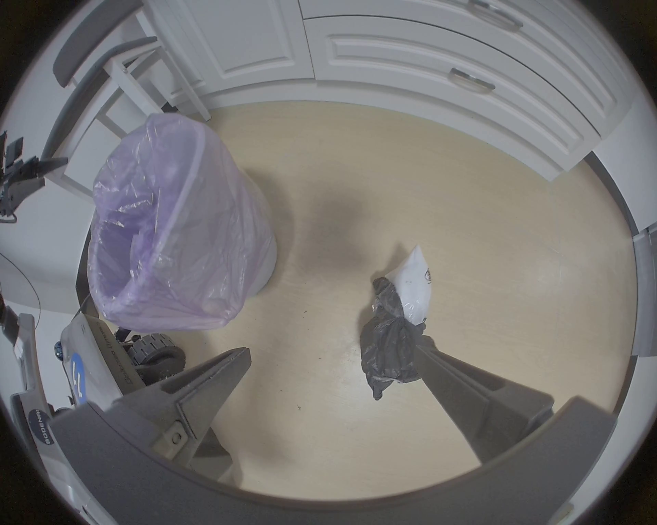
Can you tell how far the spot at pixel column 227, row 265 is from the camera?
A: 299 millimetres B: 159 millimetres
B
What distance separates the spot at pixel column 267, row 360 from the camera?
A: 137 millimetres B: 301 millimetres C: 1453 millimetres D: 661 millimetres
B
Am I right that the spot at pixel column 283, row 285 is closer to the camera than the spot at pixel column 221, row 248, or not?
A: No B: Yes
A
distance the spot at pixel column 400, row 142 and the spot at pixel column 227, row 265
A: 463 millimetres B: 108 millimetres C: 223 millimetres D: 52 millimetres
A
